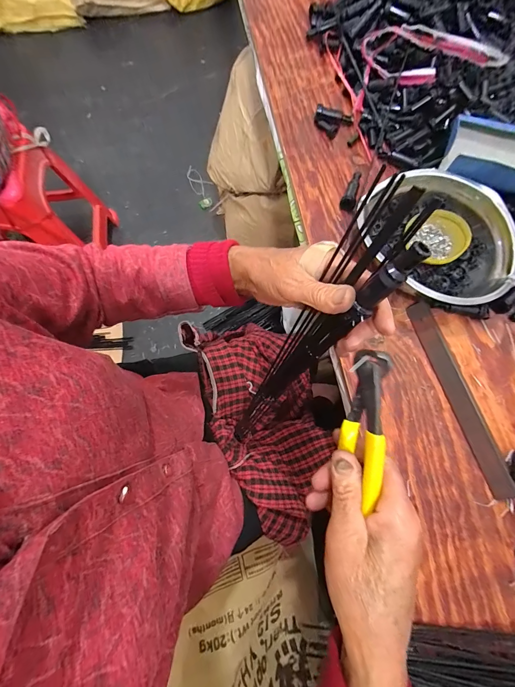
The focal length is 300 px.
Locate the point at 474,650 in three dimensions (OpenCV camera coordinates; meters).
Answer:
(0.241, 0.342, 0.334)

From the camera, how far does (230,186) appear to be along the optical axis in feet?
3.272

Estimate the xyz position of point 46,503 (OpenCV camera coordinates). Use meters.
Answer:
(-0.110, 0.083, 0.156)

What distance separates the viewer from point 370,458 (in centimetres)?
22.0

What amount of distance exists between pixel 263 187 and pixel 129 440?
83.4 cm

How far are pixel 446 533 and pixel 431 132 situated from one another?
0.604 m

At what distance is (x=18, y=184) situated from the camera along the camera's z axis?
0.881m

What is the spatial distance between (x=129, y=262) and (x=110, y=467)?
0.675 ft

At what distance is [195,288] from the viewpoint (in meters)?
0.320

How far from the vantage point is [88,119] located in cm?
162.9

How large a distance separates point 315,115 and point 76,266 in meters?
0.492

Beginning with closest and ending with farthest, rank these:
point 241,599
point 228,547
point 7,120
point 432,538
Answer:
point 432,538
point 228,547
point 241,599
point 7,120

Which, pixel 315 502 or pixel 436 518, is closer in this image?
pixel 315 502

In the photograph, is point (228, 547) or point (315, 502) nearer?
point (315, 502)

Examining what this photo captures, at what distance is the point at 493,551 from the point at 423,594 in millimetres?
102

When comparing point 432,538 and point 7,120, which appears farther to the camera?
point 7,120

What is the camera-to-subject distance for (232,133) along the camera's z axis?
901mm

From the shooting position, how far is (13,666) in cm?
12.7

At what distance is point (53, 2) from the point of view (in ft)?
5.605

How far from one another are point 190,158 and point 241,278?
5.465ft

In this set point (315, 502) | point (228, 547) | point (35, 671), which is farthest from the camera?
point (228, 547)

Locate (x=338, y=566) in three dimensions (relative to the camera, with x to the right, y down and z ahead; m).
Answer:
(0.053, 0.146, 0.197)

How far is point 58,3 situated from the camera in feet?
5.632
